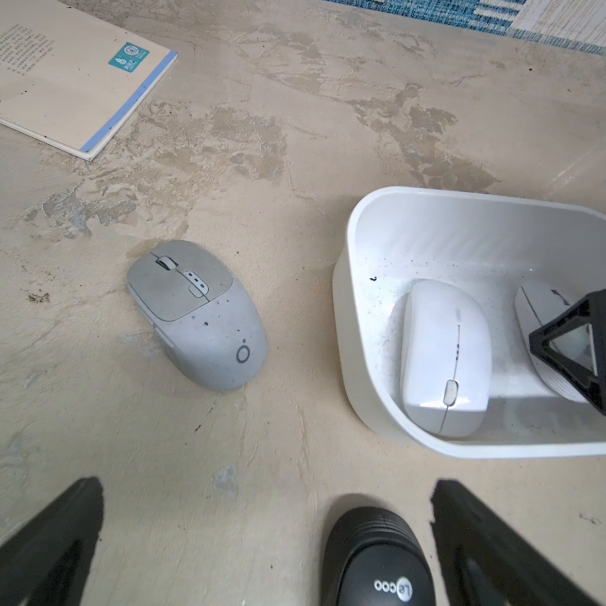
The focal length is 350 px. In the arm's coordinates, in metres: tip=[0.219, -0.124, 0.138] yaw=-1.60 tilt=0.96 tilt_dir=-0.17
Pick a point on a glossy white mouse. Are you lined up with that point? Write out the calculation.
Glossy white mouse: pixel (447, 351)
Going straight down, the gripper lands at: (231, 493)
Offset right in the image ≈ 0.136 m
Offset up in the image ≈ 0.077 m
Image right, in the arm's axes = (cos(yaw), sin(yaw)) = (cos(-1.60), sin(-1.60)) = (-0.029, -1.000)
Image up, in the arm's axes = (-sin(yaw), cos(yaw)) = (1.000, -0.029)
Move = offset right × image right + offset up × image up = 0.136 × (-0.029, -1.000) + 0.077 × (1.000, -0.029) = (0.073, -0.138) m
Goal = tip + move = (0.219, -0.124) + (0.073, -0.138) = (0.292, -0.262) m
Length of the move = √(0.073² + (-0.138)²) = 0.156 m
Lined up (within 0.02 m)? 0.156 ≥ 0.02, so no
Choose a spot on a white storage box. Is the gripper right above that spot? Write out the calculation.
White storage box: pixel (477, 241)
Going straight down, the gripper lands at: (231, 493)
Offset right in the image ≈ 0.189 m
Offset up in the image ≈ 0.169 m
Image right, in the arm's axes = (cos(yaw), sin(yaw)) = (cos(-1.60), sin(-1.60)) = (-0.029, -1.000)
Image up, in the arm's axes = (-sin(yaw), cos(yaw)) = (1.000, -0.029)
Move = offset right × image right + offset up × image up = 0.189 × (-0.029, -1.000) + 0.169 × (1.000, -0.029) = (0.164, -0.194) m
Goal = tip + move = (0.219, -0.124) + (0.164, -0.194) = (0.383, -0.318) m
Length of the move = √(0.164² + (-0.194)²) = 0.254 m
Lined up (within 0.02 m)? 0.254 ≥ 0.02, so no
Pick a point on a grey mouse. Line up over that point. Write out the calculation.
Grey mouse: pixel (192, 299)
Going straight down, the gripper lands at: (231, 493)
Offset right in the image ≈ -0.031 m
Offset up in the image ≈ 0.097 m
Image right, in the arm's axes = (cos(yaw), sin(yaw)) = (cos(-1.60), sin(-1.60)) = (-0.029, -1.000)
Image up, in the arm's axes = (-sin(yaw), cos(yaw)) = (1.000, -0.029)
Move = offset right × image right + offset up × image up = -0.031 × (-0.029, -1.000) + 0.097 × (1.000, -0.029) = (0.098, 0.028) m
Goal = tip + move = (0.219, -0.124) + (0.098, 0.028) = (0.317, -0.096) m
Length of the move = √(0.098² + 0.028²) = 0.102 m
Lined up to begin with (within 0.02 m)? 0.102 ≥ 0.02, so no
